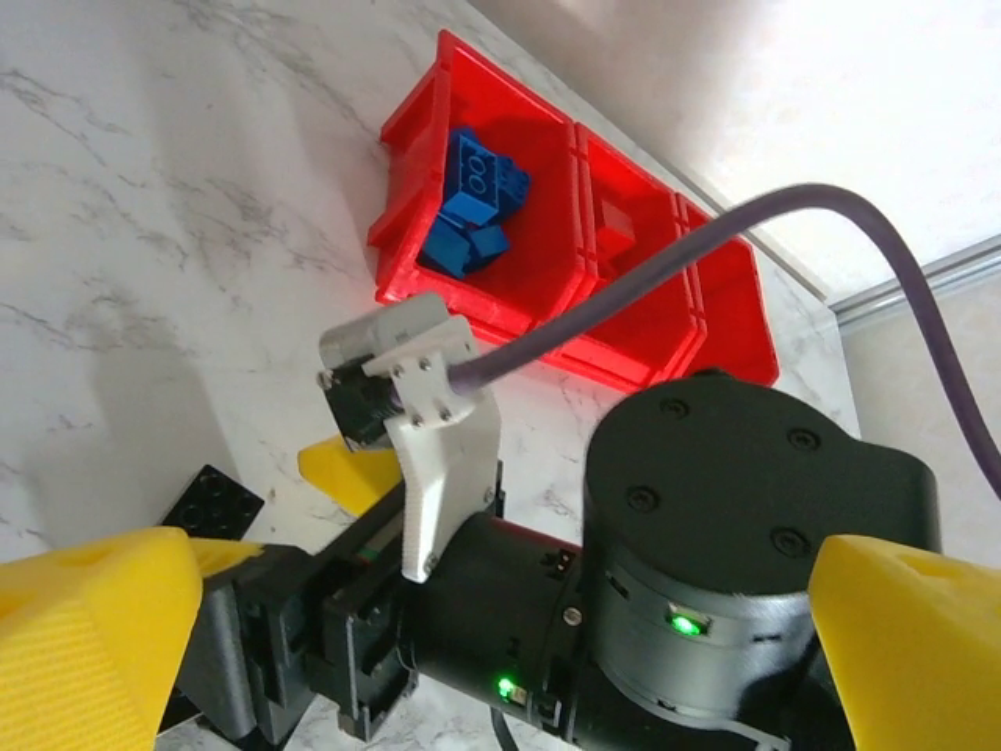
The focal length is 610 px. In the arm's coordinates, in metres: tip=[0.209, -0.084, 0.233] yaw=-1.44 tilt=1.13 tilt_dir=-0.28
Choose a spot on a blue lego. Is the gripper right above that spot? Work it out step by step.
Blue lego: pixel (471, 202)
Spot straight below the gripper: (272, 605)
Offset right in the picture: about 0.111 m
Offset up in the picture: about 0.252 m
Picture right, in the arm's axes = (cos(yaw), sin(yaw)) = (cos(-1.44), sin(-1.44)) = (0.130, -0.991)
Picture up, in the arm's axes = (-sin(yaw), cos(yaw)) = (0.991, 0.130)
Move = offset right * picture right + offset up * picture up = 0.111 * (0.130, -0.991) + 0.252 * (0.991, 0.130) = (0.264, -0.077) m
Target = tip + move = (0.209, -0.084) + (0.264, -0.077) = (0.473, -0.161) m
Distance to move = sqrt(0.264^2 + (-0.077)^2) = 0.275 m
Lined up (within 0.02 m)? 0.275 >= 0.02, so no
